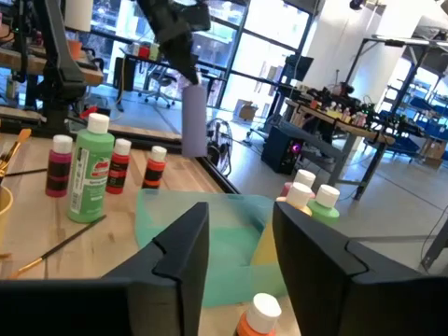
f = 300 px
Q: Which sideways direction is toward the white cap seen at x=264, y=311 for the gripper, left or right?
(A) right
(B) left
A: A
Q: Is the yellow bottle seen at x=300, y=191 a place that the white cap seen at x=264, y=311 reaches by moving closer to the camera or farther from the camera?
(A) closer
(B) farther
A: B
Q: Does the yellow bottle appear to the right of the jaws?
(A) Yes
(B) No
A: A
